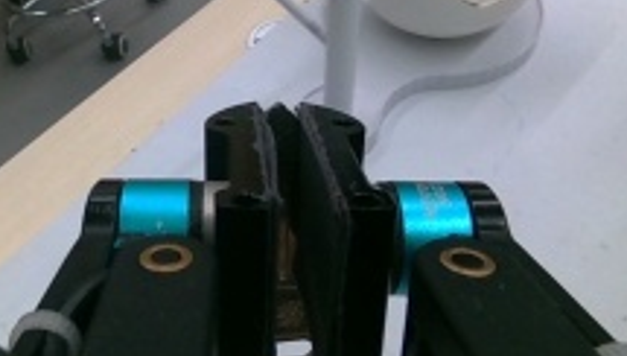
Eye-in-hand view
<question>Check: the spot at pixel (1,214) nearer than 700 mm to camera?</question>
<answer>Yes</answer>
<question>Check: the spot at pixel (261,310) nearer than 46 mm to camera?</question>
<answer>No</answer>
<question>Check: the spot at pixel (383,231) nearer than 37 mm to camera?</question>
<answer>No</answer>
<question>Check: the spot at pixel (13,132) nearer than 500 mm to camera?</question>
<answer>No</answer>
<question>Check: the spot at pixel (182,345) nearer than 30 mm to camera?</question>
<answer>No</answer>
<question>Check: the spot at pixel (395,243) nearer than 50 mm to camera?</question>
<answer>No</answer>
